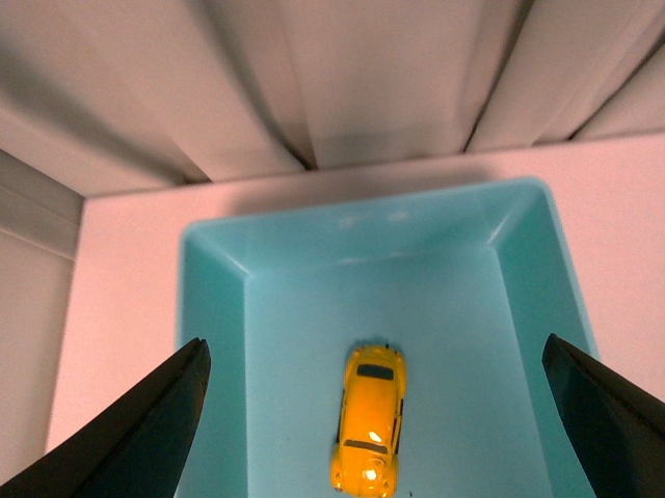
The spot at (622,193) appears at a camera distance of 367 mm.
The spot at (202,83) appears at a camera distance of 245 mm.
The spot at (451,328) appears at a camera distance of 342 mm.
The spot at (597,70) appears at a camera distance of 270 mm.
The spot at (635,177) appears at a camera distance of 371 mm.
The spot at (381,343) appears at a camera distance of 344 mm.
